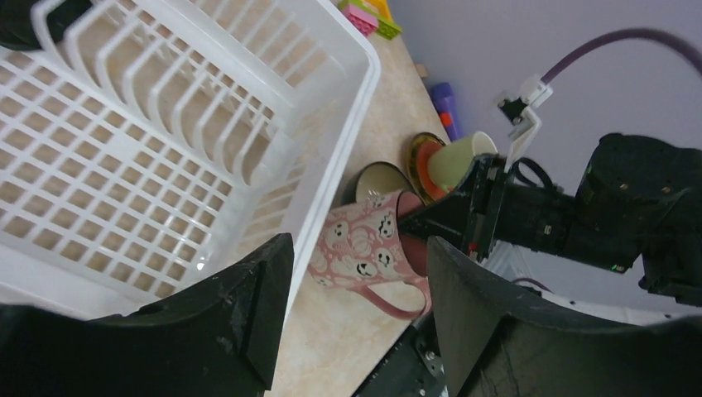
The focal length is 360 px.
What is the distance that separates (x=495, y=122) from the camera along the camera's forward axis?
73.7 cm

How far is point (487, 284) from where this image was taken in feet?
0.304

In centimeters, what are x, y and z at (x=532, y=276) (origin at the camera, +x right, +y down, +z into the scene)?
(40.8, 18.1, 82.5)

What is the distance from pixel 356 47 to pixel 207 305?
370 millimetres

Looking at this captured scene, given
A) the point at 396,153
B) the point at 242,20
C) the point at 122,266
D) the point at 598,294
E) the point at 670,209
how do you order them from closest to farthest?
1. the point at 670,209
2. the point at 122,266
3. the point at 242,20
4. the point at 396,153
5. the point at 598,294

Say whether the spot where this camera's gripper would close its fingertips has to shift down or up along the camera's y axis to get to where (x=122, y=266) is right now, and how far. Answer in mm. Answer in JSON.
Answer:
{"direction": "down", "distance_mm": 41}

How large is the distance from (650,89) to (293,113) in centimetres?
56.2

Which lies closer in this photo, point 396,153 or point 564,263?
point 396,153

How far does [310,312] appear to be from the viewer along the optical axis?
1.446 feet

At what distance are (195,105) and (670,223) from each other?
1.461 feet

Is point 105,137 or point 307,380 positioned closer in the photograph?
point 105,137

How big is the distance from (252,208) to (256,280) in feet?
0.969

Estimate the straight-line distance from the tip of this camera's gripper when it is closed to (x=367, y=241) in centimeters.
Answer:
18.3

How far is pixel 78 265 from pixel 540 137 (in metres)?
0.735

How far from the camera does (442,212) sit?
35.5cm

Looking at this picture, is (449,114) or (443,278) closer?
(443,278)

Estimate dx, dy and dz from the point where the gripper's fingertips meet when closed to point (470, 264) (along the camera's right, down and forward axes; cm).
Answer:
(3.4, 0.0, -4.3)

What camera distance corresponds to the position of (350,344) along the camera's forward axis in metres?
0.468

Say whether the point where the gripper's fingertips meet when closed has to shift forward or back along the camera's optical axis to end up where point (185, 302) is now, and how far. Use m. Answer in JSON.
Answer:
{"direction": "back", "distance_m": 0.071}

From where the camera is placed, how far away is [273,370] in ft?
0.383

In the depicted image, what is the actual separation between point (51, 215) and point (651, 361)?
1.238ft

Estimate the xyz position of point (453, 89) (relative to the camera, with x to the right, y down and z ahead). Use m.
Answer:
(0.206, -0.233, 0.763)

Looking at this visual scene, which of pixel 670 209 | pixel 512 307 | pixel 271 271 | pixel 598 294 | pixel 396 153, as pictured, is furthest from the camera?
pixel 598 294

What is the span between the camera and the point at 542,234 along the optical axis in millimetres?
305

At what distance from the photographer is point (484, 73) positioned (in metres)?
0.710

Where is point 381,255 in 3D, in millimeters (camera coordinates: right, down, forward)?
(22, 52, 325)

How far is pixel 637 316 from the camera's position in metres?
0.456
